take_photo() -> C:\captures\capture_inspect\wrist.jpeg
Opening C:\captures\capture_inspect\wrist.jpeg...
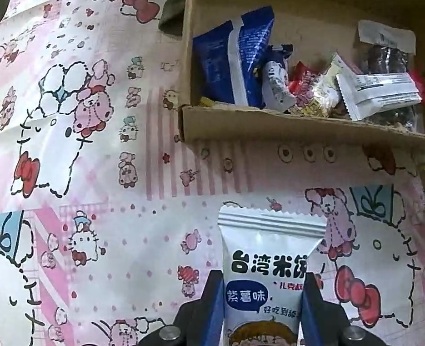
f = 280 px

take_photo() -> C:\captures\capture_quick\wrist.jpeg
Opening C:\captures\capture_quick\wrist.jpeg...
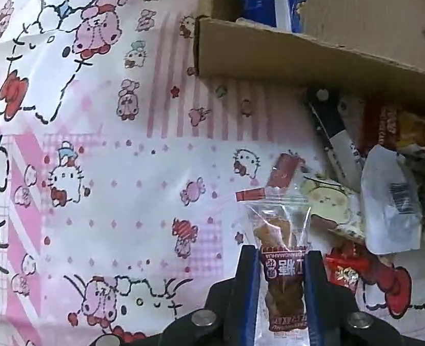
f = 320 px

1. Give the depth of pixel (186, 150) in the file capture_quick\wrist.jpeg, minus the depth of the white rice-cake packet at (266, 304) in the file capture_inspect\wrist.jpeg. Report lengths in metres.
0.098 m
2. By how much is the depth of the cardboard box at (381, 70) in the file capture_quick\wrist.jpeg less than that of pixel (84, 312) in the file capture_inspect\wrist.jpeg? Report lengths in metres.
0.034 m
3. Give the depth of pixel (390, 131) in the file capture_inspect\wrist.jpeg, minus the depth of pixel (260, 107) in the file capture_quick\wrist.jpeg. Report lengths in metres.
-0.056 m
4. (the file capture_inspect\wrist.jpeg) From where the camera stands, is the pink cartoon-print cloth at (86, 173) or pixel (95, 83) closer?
the pink cartoon-print cloth at (86, 173)
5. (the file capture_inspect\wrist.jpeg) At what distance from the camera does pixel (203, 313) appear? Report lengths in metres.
0.085 m
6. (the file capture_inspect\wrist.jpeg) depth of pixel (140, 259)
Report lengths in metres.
0.189 m
